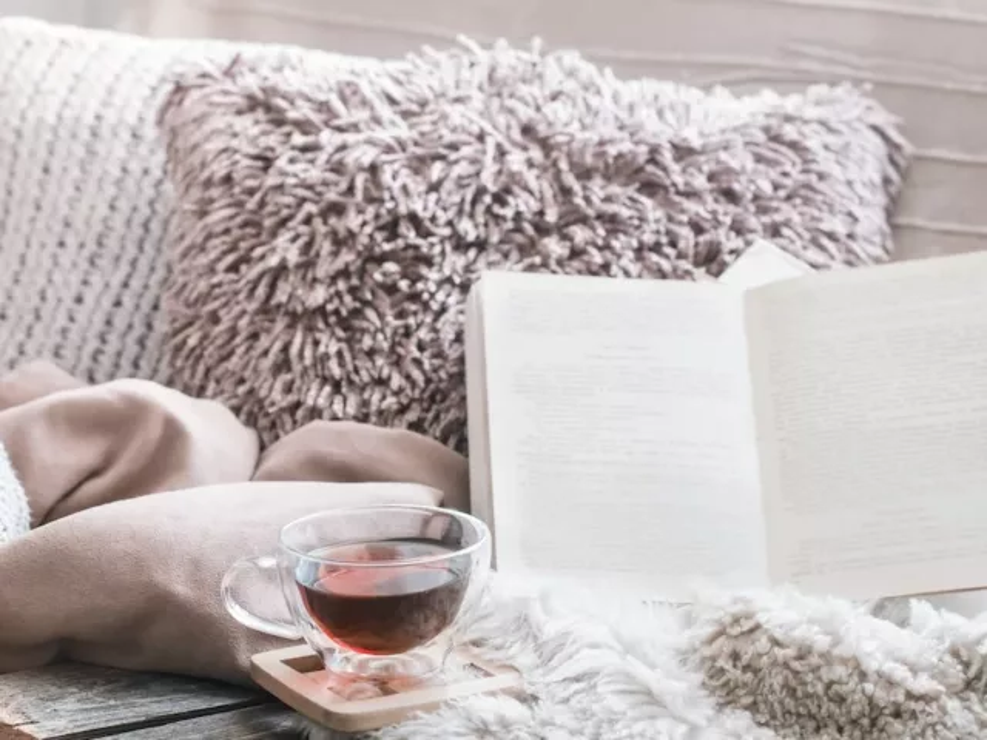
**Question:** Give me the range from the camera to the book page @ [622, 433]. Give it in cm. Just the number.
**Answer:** 97.2

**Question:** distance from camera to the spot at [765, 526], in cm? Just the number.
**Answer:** 93.7

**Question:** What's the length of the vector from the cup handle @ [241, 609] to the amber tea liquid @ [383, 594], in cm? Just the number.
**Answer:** 7.5

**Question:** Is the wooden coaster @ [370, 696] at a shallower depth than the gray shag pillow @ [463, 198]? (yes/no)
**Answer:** yes

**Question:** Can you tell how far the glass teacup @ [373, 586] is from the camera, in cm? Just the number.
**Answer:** 76.9

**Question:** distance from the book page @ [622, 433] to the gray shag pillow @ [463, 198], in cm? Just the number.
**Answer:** 18.3

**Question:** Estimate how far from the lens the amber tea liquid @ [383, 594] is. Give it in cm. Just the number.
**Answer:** 76.7

